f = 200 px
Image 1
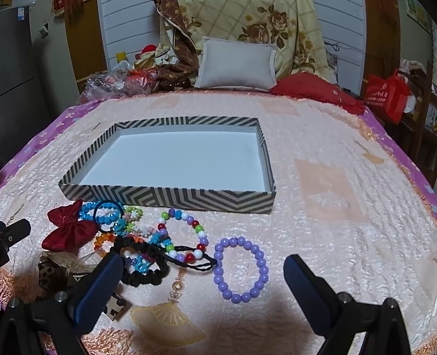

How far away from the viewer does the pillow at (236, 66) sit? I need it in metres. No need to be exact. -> 0.89 metres
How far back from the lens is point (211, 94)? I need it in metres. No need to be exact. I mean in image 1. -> 0.67 metres
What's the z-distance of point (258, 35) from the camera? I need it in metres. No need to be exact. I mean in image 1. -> 0.90 metres
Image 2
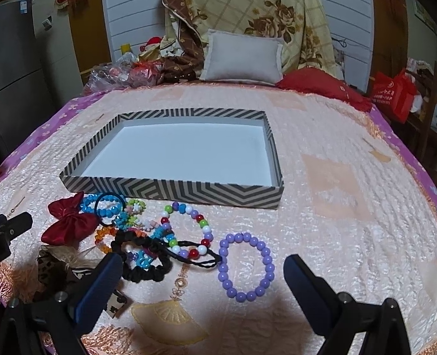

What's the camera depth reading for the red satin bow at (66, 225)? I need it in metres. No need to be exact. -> 0.19 metres
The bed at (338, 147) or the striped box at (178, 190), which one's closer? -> the striped box
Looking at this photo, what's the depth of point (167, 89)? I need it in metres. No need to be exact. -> 0.67 metres
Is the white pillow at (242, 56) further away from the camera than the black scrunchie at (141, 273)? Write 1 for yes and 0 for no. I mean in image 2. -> 1
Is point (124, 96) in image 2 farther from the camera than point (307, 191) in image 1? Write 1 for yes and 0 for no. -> 1
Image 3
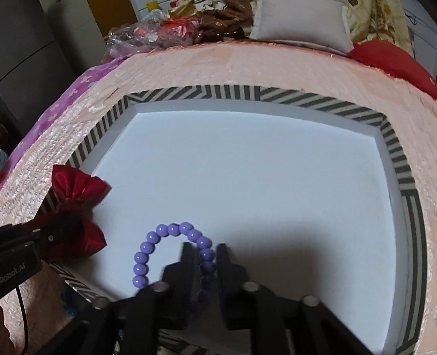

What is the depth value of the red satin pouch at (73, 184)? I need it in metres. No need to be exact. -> 0.15 metres
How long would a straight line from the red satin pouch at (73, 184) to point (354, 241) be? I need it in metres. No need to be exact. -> 0.25 metres
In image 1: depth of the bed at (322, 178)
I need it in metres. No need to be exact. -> 0.30 metres
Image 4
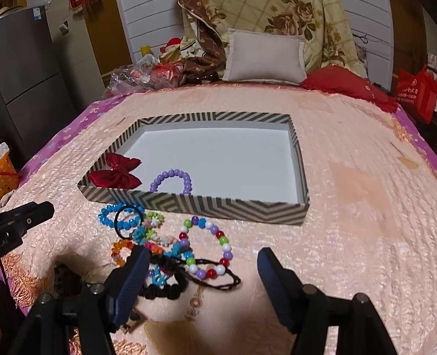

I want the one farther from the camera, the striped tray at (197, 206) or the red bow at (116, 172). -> the red bow
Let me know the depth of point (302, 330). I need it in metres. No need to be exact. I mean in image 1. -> 0.13 metres
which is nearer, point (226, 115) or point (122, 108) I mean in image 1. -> point (226, 115)
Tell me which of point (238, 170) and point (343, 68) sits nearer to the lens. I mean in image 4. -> point (238, 170)
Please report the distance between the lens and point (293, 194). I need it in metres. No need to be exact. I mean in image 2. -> 0.25 metres
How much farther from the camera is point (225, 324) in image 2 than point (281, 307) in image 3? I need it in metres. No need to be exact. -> 0.07 metres
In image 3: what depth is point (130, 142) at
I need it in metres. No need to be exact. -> 0.22 metres
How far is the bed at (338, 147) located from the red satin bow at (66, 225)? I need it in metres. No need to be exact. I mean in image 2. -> 0.50 metres
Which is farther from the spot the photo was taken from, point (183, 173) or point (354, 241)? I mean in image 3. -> point (183, 173)
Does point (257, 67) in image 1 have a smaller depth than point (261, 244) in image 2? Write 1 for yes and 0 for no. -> 0
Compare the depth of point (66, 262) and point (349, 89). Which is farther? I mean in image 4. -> point (349, 89)
